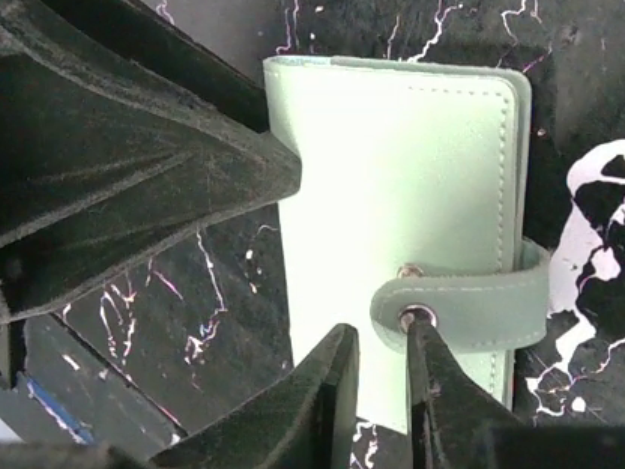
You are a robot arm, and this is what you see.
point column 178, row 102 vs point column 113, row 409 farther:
point column 113, row 409
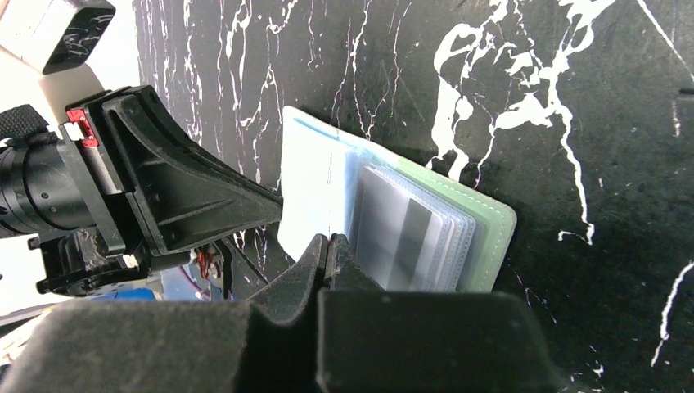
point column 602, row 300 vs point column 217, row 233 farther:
point column 217, row 233
